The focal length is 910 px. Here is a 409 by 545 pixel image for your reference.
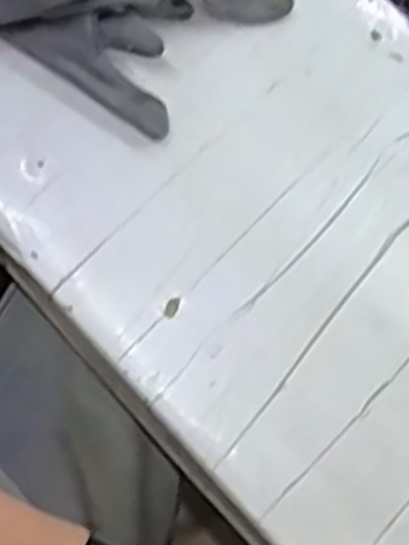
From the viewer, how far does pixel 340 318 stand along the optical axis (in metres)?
0.440

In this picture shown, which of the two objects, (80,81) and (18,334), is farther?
(18,334)

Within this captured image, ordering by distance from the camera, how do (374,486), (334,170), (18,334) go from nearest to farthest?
(374,486)
(334,170)
(18,334)

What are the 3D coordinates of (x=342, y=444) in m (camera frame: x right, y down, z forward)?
(0.064, 0.080, 0.421)

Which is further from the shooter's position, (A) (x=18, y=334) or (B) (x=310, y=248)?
(A) (x=18, y=334)

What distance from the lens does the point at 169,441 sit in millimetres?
422

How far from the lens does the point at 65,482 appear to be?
486 millimetres

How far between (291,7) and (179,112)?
8.3cm

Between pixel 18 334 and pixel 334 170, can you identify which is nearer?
pixel 334 170

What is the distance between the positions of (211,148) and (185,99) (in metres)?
0.028

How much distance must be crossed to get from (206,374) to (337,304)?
0.072 meters

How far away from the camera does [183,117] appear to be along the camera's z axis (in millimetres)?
458

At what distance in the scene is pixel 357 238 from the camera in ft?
1.484

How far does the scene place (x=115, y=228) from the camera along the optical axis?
44.3 centimetres

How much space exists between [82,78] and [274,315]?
15.0cm

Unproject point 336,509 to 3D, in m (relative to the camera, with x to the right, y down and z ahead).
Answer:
(0.060, 0.108, 0.411)

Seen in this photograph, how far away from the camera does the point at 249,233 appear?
448 mm

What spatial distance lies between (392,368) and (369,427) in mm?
31

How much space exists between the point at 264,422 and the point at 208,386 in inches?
1.23

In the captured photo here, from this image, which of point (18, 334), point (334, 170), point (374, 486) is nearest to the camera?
point (374, 486)

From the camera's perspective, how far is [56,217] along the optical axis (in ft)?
1.455

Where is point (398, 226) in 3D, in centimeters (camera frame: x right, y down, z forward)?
(9.6, -2.2, 45.6)

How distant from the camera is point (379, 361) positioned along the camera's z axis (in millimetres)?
435
